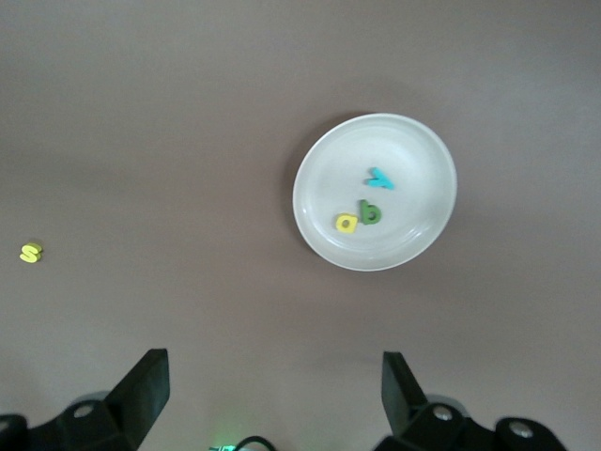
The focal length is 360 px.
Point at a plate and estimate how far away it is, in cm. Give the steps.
Pixel: (374, 194)
Endpoints: (293, 192), (455, 192)
Size in the image = 455 − 293 = 162 px
True size ≈ 19.7 cm
Distance = focal length × true size ÷ size in the image = 360 × 19.7 ÷ 162 = 43.8 cm
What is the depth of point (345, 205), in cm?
46.2
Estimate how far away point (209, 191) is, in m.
0.450
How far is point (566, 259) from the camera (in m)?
0.513
